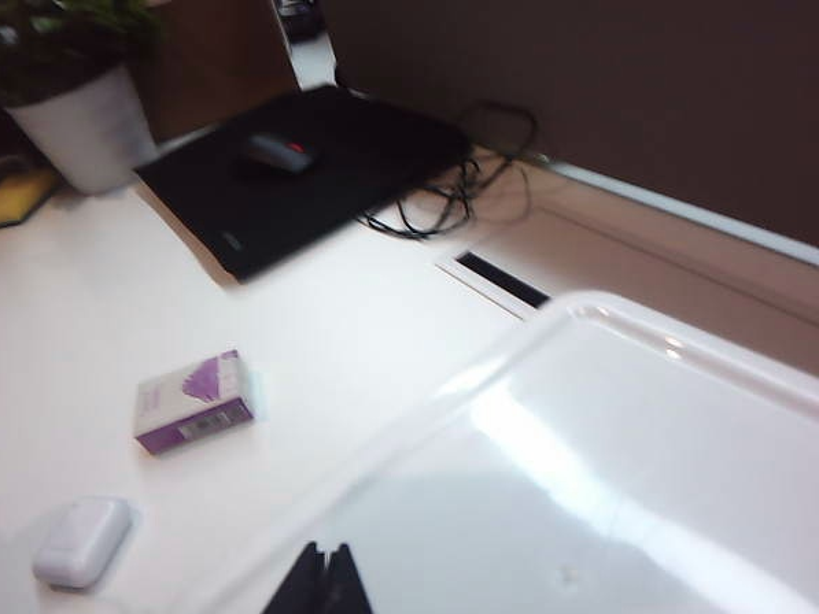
1. How far is it from the fingertips to the box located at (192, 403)?
35.2 centimeters.
